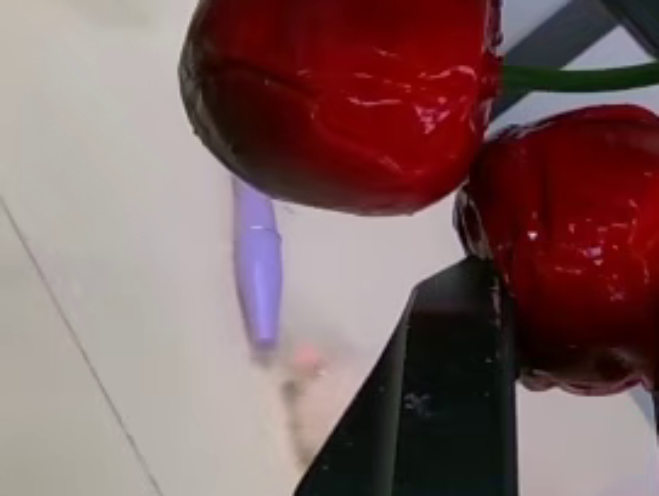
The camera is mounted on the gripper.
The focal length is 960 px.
Point (203, 472) lies at roughly 331 mm from the camera.
Along the optical axis, point (227, 317) is offset behind point (465, 266) by 294 mm.
Between point (609, 212) and point (297, 441), the one lying at greater depth is point (297, 441).
The depth of point (650, 261) is 82 mm.
The distance from the camera to point (431, 441) is 66 mm.
The Euclidean distance from point (650, 261) to point (465, 266) measures 17 mm.
